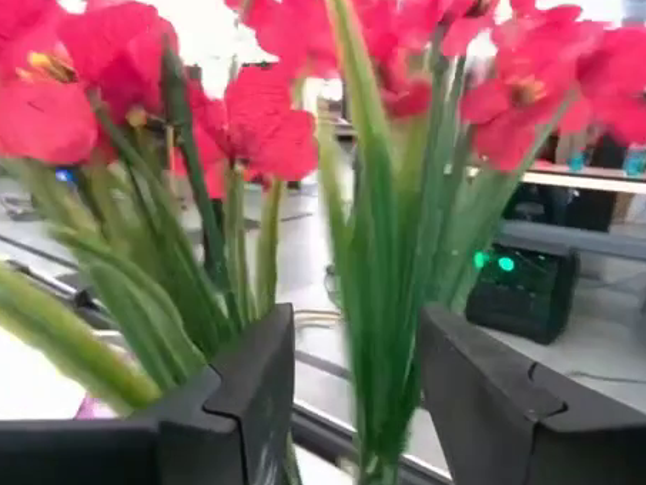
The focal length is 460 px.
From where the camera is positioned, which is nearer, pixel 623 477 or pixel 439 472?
pixel 623 477

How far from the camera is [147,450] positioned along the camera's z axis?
0.033 metres

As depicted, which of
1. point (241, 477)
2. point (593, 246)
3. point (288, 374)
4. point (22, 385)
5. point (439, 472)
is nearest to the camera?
point (241, 477)

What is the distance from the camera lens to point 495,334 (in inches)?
94.75

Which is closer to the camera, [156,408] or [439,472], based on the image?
[156,408]

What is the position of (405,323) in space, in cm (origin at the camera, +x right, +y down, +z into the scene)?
(2.1, 2.0, 11.6)

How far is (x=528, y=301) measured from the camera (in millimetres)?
2344

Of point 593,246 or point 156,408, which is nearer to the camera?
point 156,408

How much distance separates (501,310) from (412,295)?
250.4 cm

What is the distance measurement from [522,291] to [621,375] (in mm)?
555

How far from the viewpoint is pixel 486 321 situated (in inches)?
97.26

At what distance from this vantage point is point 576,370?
2073 mm

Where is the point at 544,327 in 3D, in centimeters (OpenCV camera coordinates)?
(110.8, 42.6, 231.4)

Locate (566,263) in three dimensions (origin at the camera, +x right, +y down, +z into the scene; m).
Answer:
(1.193, 0.101, 2.263)

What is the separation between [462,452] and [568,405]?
2.5 cm

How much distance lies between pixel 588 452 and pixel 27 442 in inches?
2.10

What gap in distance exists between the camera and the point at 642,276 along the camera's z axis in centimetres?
271.8

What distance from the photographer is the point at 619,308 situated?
2.735 metres

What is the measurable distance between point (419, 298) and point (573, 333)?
105.67 inches

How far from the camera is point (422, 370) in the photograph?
98 millimetres

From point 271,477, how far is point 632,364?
2.579 meters

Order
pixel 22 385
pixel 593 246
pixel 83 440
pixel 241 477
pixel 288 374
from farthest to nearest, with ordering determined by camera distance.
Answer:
pixel 593 246 → pixel 22 385 → pixel 288 374 → pixel 241 477 → pixel 83 440

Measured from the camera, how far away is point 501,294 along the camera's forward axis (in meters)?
2.416
